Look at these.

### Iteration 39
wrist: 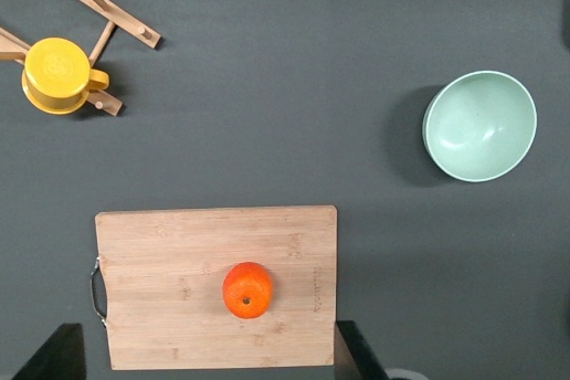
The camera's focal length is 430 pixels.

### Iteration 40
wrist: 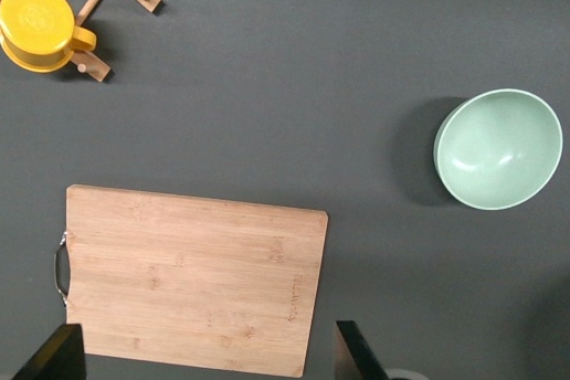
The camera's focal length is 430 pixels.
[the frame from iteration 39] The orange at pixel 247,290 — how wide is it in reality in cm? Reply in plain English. Measured across, the orange at pixel 247,290 comes to 6.6 centimeters.
